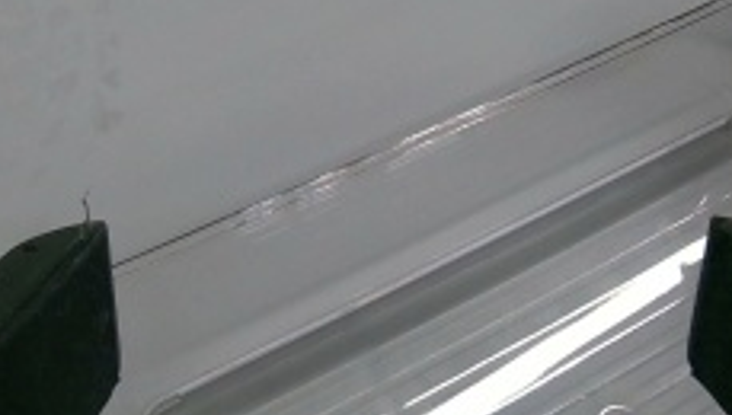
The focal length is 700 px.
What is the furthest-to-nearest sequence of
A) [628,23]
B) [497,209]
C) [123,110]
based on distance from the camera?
[628,23] → [123,110] → [497,209]

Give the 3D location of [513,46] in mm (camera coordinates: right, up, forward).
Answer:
(61, 68, 296)

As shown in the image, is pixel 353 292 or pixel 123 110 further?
pixel 123 110

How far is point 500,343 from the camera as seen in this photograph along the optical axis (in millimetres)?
224

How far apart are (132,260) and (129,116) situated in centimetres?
6.8

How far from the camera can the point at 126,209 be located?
0.25 metres

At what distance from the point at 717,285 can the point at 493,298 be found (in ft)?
0.47

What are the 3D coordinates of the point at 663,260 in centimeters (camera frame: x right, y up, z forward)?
(10.1, -1.8, 24.0)

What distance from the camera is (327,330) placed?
0.23 meters

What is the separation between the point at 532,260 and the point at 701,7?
0.500 feet

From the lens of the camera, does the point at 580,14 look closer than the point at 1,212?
No

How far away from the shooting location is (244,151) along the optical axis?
0.27 m

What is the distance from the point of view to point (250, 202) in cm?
25.5

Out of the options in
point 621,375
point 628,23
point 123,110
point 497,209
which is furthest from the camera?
point 628,23

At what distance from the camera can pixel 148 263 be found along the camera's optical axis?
241 mm

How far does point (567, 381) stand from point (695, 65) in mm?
151

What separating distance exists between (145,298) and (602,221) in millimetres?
161

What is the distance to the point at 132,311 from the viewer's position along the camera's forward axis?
232 mm

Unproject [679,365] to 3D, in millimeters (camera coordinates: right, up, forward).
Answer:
(97, -49, 219)

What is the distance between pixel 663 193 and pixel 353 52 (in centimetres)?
13.4

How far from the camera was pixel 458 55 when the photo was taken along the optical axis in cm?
29.4

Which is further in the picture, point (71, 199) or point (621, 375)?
point (71, 199)

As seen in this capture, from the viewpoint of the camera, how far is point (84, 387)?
0.278ft
